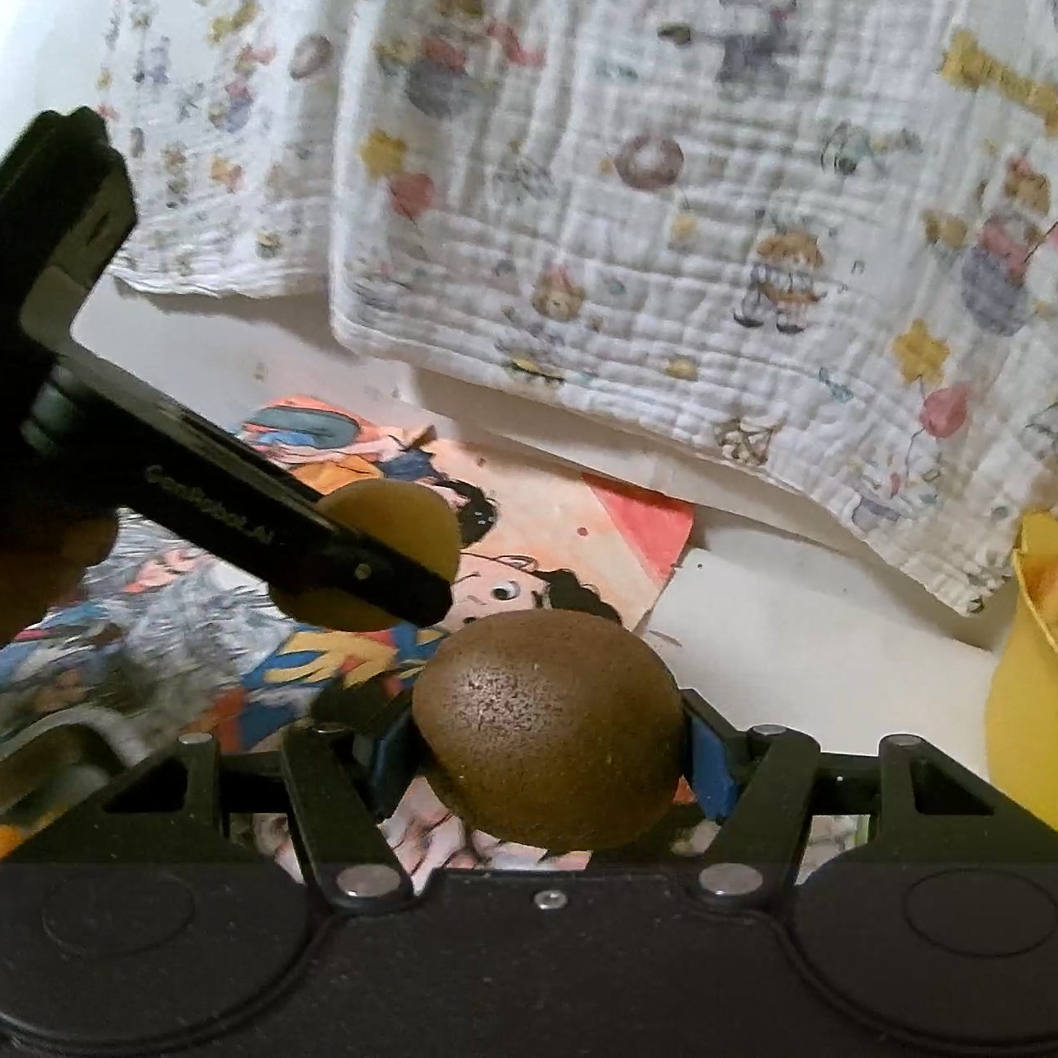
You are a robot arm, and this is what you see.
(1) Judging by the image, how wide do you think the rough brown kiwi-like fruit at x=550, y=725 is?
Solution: 53 millimetres
